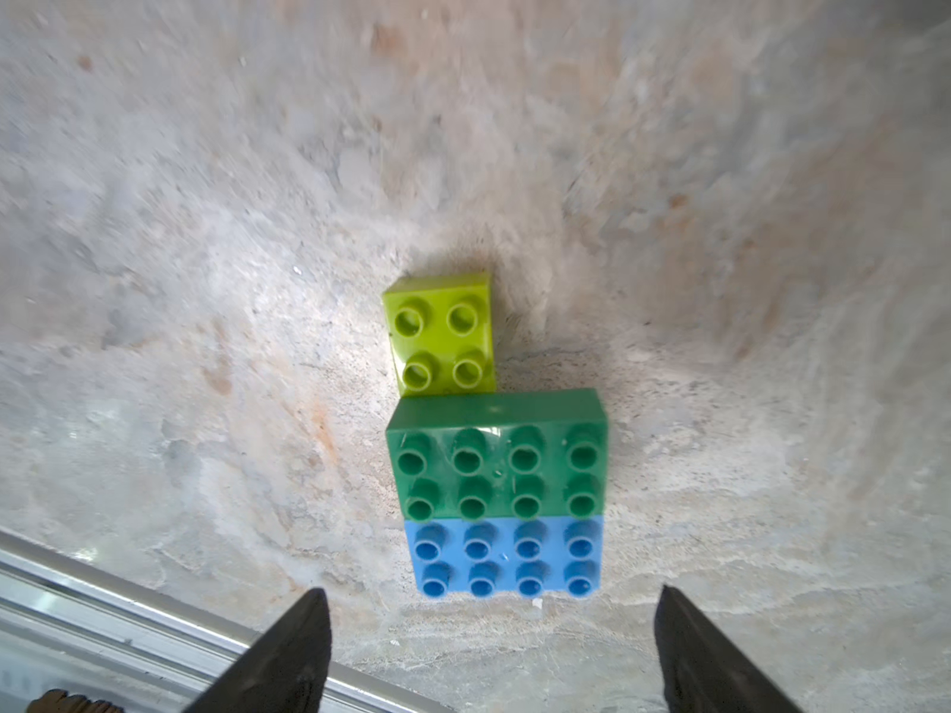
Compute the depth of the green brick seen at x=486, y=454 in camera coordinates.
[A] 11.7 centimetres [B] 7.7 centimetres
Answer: A
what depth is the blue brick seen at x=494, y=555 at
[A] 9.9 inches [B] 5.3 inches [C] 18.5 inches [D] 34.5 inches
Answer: B
